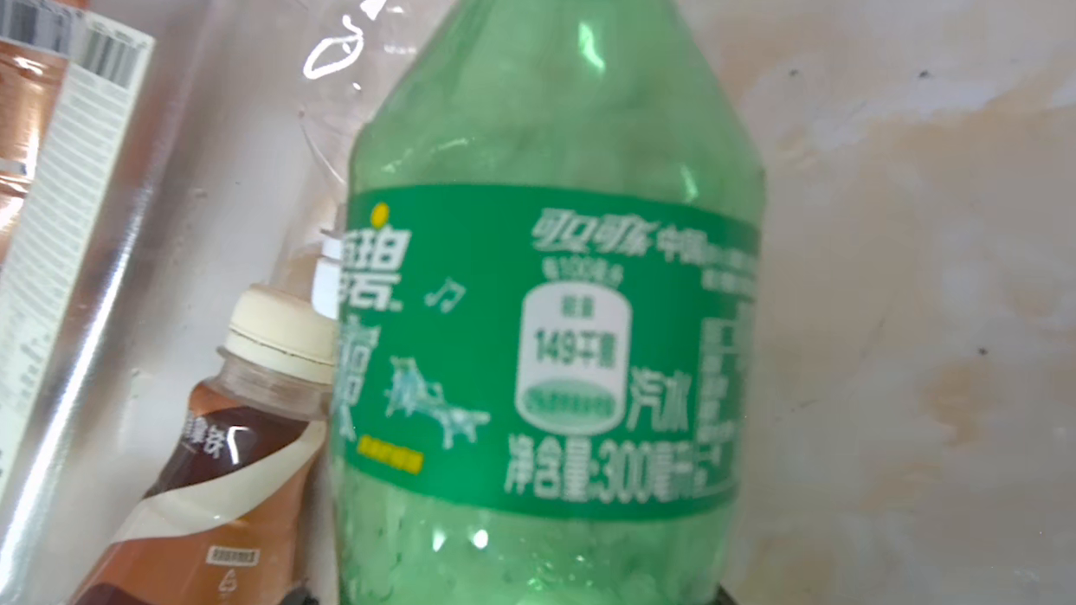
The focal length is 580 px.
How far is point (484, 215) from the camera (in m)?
0.060
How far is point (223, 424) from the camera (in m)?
0.148
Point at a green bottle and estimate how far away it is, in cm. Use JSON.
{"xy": [557, 196], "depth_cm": 6.0}
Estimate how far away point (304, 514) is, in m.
0.176
